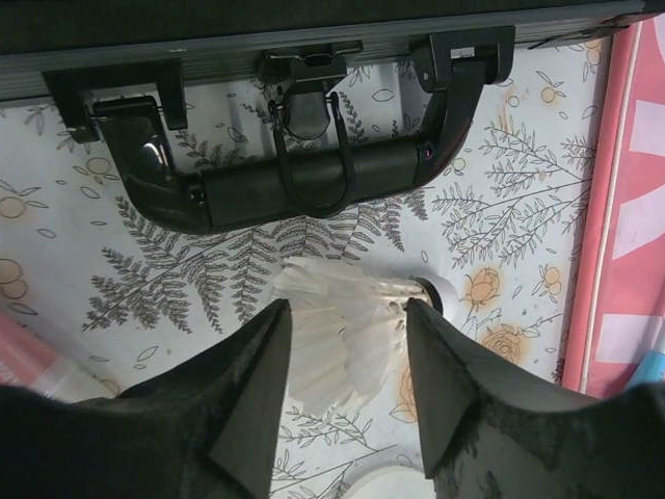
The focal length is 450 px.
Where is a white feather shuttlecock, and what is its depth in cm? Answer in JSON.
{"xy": [347, 304], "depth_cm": 18.8}
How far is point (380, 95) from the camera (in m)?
0.205
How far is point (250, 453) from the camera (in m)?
0.093
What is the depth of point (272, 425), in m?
0.118
